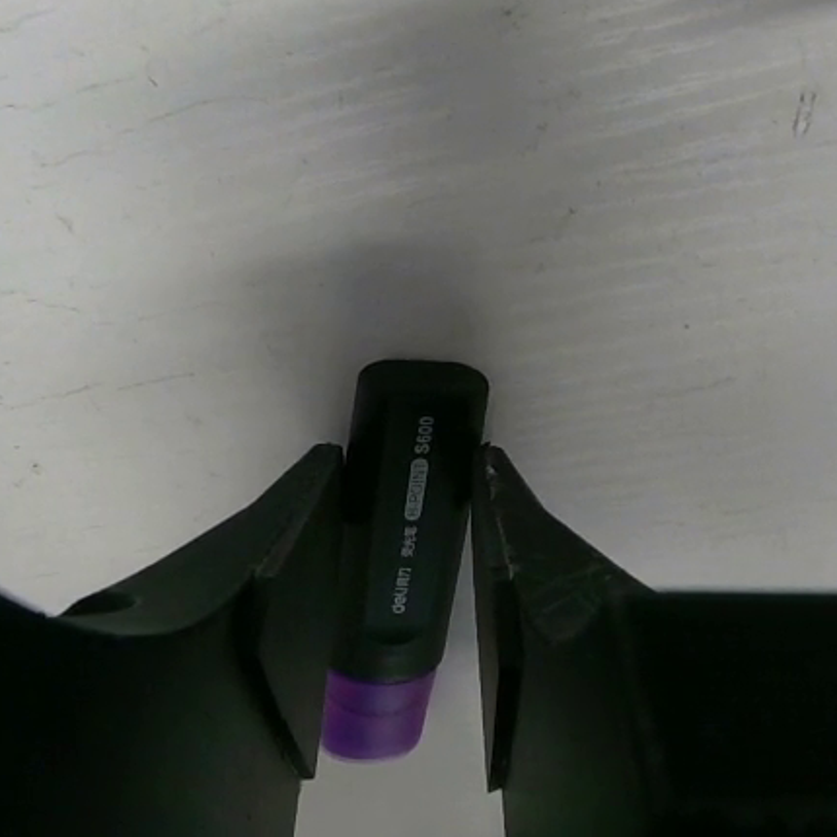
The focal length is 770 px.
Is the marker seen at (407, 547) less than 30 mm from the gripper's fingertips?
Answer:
yep
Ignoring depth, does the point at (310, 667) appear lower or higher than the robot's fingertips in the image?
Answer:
lower
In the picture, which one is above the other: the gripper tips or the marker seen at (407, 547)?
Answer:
the gripper tips
